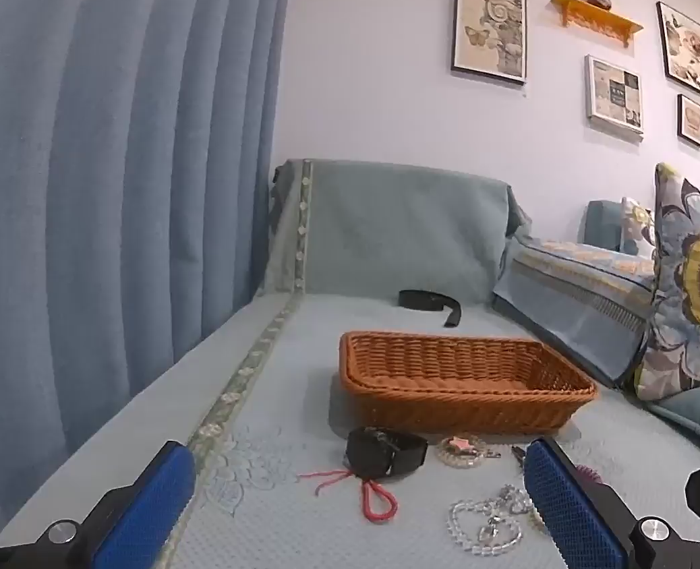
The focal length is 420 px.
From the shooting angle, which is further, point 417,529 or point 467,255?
point 467,255

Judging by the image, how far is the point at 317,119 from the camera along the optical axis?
1.45m

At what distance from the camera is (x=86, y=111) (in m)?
0.43

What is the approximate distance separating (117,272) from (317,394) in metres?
0.34

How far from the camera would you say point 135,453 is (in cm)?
34.6

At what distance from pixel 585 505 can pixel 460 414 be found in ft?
1.12

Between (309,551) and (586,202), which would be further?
(586,202)

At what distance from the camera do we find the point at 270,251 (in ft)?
4.33

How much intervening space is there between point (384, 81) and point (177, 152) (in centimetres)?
95.7

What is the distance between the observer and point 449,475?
0.34m

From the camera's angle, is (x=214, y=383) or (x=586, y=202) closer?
(x=214, y=383)

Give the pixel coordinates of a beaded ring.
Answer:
(462,450)

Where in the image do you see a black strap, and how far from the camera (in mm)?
[429, 301], 1195 mm

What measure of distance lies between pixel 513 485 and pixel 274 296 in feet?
3.21

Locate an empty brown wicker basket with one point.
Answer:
(462, 379)

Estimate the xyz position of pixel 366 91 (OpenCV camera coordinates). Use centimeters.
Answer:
(5.7, -72.6, 143.5)

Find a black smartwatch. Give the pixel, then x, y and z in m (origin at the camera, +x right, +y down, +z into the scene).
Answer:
(385, 453), at (0.029, 0.141, 0.325)

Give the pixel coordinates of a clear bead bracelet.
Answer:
(486, 524)

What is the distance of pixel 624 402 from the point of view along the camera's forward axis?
1.773 feet

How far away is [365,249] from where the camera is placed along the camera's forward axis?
1315 mm

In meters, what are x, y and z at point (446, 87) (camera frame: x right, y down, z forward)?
(0.357, -0.757, 1.429)

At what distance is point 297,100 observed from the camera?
1440 millimetres

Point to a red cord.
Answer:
[392, 510]
